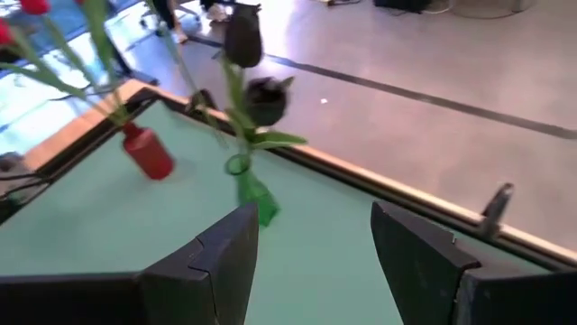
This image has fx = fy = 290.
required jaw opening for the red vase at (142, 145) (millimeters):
56
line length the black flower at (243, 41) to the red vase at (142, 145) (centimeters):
36.0
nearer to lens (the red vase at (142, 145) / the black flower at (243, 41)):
black flower
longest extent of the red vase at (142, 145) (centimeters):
12.1
